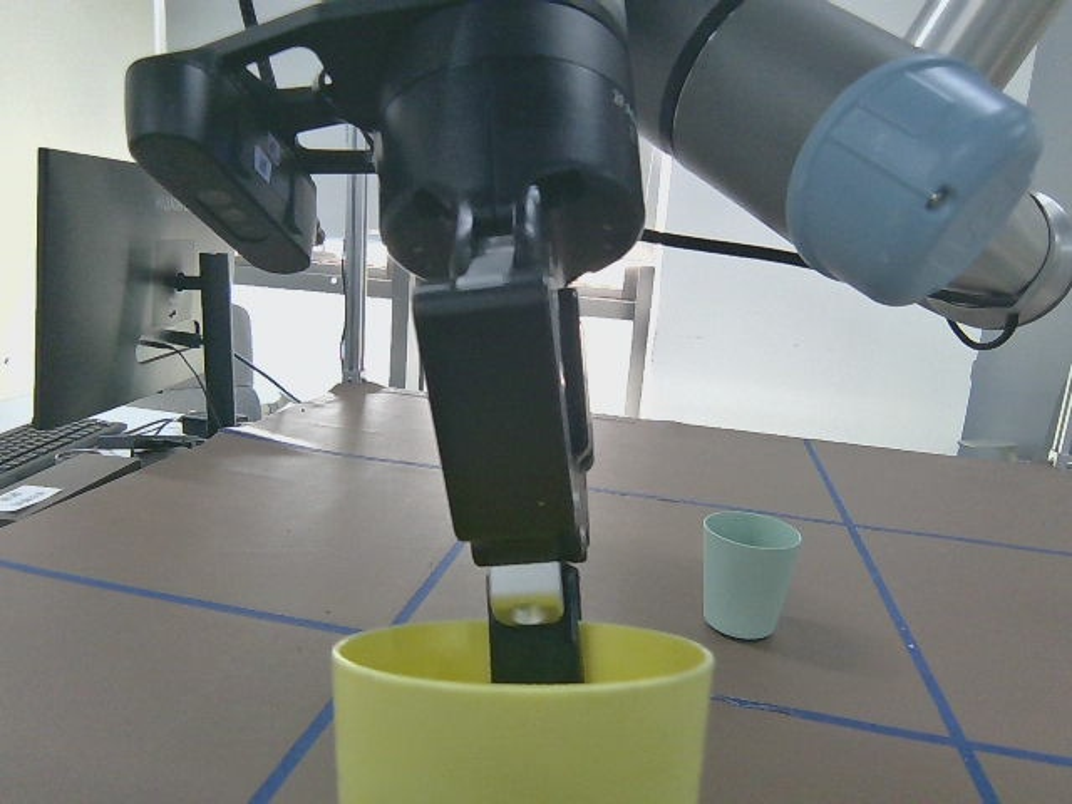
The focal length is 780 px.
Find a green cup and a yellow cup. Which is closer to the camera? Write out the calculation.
Green cup: at (749, 548), depth ≈ 59.2 cm
Yellow cup: at (429, 732), depth ≈ 13.8 cm
Comparison: 13.8 < 59.2
Closer: yellow cup
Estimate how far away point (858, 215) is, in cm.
25.5
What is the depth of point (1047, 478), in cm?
115.8
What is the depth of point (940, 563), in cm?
80.7
